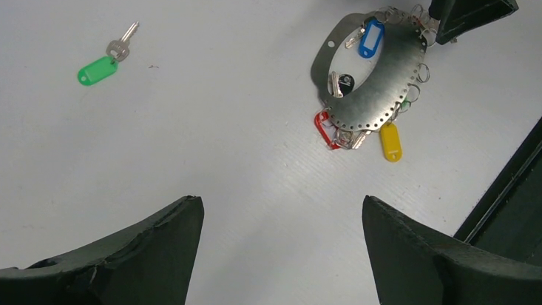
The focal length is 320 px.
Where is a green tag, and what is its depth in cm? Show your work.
Pixel: (103, 67)
Edges: (78, 80), (116, 60)
Size in pixels = sqrt((116 - 78)^2 + (80 - 60)^2) = 43 px
Physical size: about 5.1 cm
Depth = focal length * physical size / size in pixels = 320 * 5.1 / 43 = 38.0 cm
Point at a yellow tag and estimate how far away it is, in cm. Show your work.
Pixel: (392, 147)
Edges: (387, 125), (395, 162)
Size in pixels = sqrt((395 - 387)^2 + (162 - 125)^2) = 38 px
Physical size: about 4.4 cm
Depth = focal length * physical size / size in pixels = 320 * 4.4 / 38 = 37.1 cm
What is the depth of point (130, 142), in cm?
37.4
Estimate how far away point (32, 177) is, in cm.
36.7
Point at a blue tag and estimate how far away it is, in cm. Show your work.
Pixel: (375, 30)
Edges: (363, 56), (379, 22)
Size in pixels = sqrt((379 - 363)^2 + (56 - 22)^2) = 38 px
Physical size: about 4.9 cm
Depth = focal length * physical size / size in pixels = 320 * 4.9 / 38 = 41.3 cm
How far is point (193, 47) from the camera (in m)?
0.39
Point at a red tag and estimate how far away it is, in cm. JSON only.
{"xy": [327, 129], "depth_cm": 38.5}
